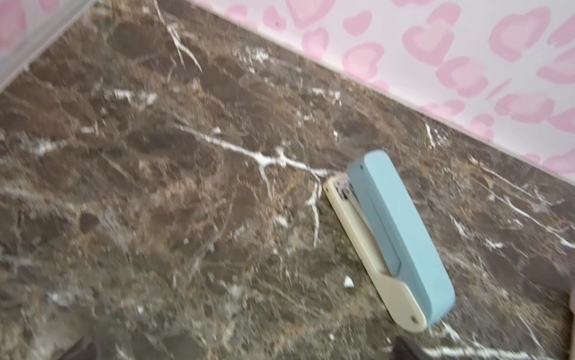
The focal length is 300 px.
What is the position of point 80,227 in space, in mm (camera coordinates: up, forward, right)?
(-36, 222, -169)

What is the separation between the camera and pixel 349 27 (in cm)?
45.3

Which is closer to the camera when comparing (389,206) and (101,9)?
(389,206)

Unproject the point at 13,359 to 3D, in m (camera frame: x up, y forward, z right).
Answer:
(-0.109, 0.170, -0.178)

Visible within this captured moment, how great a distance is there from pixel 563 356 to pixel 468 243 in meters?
0.131

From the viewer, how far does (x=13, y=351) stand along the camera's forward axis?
17.2cm

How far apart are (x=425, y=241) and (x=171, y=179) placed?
0.236m

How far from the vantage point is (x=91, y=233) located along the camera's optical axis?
8.79 inches

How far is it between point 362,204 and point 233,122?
6.32 inches

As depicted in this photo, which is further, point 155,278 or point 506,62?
point 506,62

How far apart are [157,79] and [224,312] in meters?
0.244

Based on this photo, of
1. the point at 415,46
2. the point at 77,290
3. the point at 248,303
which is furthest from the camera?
the point at 415,46

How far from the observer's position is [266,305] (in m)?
0.257

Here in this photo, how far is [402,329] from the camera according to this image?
30.1 centimetres

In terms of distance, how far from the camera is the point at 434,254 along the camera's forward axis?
28.7 cm

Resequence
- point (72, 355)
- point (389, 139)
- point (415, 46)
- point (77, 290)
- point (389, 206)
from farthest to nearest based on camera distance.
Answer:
point (415, 46)
point (389, 139)
point (389, 206)
point (77, 290)
point (72, 355)

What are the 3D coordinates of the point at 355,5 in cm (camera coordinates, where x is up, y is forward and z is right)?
(22.3, 43.1, 8.8)

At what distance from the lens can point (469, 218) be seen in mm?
417

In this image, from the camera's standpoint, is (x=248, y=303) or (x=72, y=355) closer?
(x=72, y=355)

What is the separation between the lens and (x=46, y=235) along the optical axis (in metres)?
0.209

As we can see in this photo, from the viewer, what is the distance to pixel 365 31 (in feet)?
1.493

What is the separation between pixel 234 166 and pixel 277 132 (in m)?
0.075

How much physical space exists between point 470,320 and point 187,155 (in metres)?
0.328
